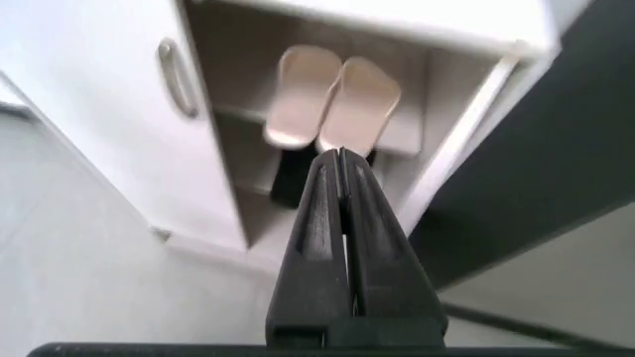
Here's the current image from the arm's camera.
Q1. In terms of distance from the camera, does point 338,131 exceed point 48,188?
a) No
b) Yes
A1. a)

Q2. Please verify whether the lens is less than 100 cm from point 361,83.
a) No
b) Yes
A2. b)

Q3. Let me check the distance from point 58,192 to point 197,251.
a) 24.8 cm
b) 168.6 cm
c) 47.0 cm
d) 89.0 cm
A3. c)

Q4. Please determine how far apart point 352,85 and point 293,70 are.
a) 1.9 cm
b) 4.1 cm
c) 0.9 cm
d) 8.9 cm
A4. d)

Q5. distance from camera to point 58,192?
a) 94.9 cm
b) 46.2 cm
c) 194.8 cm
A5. a)

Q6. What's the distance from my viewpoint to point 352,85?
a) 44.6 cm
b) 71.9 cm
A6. a)

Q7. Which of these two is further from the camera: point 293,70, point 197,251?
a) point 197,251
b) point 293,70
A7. a)

